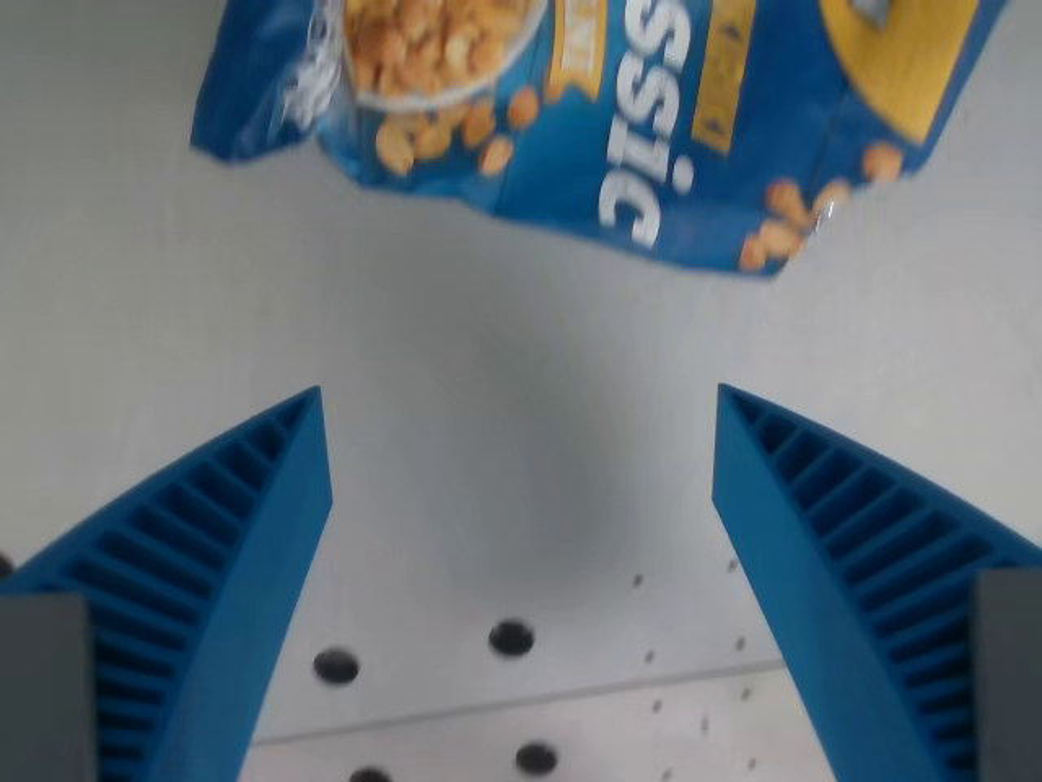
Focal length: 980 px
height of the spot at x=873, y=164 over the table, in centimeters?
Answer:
roughly 3.6 centimeters
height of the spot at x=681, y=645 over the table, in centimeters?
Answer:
roughly 0.0 centimeters
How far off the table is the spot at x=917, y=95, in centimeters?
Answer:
roughly 3.7 centimeters
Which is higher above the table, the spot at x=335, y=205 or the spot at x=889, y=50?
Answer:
the spot at x=889, y=50
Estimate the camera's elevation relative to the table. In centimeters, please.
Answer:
roughly 31.4 centimeters
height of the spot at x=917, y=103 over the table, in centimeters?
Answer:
roughly 3.7 centimeters
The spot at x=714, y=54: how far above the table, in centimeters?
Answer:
roughly 2.0 centimeters
